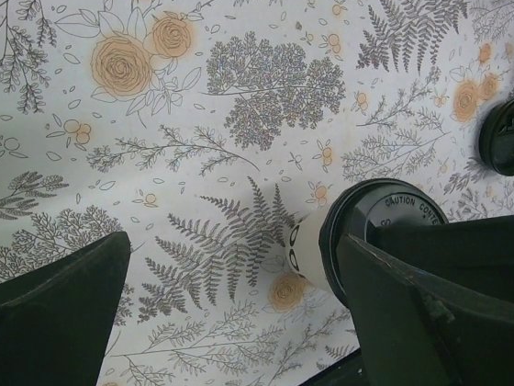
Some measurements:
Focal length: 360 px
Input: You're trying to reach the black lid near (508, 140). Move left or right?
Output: Right
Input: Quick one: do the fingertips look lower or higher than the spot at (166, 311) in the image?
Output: Higher
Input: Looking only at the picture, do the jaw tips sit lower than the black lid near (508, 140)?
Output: Yes
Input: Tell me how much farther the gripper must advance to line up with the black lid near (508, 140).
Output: 9.7in
